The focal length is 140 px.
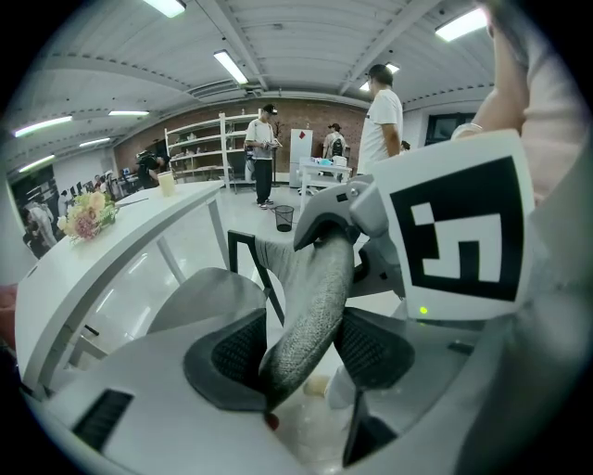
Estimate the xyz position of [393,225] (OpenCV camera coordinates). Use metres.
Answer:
(0.057, -0.008, 0.074)

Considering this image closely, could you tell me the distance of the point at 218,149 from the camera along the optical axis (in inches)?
131.27

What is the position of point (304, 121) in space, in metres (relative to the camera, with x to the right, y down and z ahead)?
(0.176, -3.355, 3.291)

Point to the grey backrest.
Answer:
(310, 298)

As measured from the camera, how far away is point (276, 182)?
403.7cm

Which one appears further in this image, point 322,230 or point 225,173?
point 225,173

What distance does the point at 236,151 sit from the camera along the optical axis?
320.8 cm

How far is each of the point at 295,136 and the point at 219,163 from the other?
7.538 ft

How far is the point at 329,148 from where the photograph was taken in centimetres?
305.3

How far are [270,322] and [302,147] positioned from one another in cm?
377.3

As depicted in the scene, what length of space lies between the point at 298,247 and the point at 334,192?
8.9cm

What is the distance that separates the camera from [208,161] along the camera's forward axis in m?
3.427

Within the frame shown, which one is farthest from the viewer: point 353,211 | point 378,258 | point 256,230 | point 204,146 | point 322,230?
point 204,146

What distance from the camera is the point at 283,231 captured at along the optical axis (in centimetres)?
181.3

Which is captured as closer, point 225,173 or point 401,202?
point 401,202

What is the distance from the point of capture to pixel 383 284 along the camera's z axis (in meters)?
0.117

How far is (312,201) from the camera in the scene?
0.143 meters

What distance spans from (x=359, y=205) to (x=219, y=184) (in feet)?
2.126
